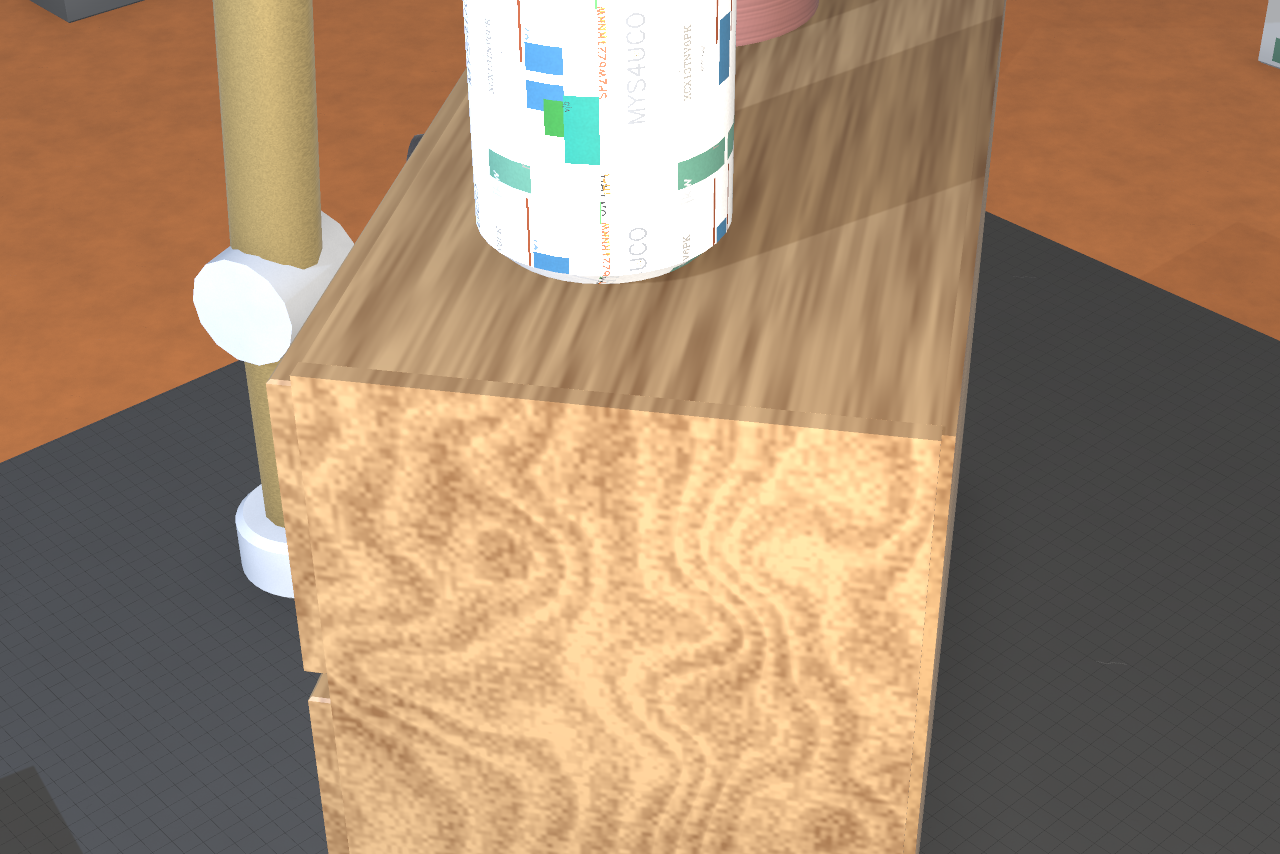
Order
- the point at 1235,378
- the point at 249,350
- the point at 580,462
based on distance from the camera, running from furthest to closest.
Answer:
1. the point at 1235,378
2. the point at 249,350
3. the point at 580,462

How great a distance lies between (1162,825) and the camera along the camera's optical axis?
2.862ft

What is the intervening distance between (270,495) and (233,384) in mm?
197

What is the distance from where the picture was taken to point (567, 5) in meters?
0.52

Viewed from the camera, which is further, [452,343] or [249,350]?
[249,350]

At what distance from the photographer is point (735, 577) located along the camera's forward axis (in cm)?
53.8

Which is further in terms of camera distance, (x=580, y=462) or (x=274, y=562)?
(x=274, y=562)

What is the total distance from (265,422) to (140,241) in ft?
5.80

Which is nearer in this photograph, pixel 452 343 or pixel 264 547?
pixel 452 343

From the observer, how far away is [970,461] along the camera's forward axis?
109.9cm

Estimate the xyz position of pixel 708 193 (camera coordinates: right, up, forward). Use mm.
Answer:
(19, 65, 562)

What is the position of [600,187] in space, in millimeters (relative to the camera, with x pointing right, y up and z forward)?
(-11, 65, 544)

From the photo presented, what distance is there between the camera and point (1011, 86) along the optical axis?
3024mm

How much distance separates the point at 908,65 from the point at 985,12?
0.184 ft

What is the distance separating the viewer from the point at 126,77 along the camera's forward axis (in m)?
3.08

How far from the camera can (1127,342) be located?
120.0cm

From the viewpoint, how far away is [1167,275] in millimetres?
2552

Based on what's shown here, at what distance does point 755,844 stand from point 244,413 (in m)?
0.62

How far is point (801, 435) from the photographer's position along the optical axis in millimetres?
508

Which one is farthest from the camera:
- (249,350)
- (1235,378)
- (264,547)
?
(1235,378)

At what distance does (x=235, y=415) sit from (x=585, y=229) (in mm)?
630

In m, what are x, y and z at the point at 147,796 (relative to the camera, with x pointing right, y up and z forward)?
(-0.218, -0.163, 0.892)

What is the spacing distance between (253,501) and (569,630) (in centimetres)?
48.8
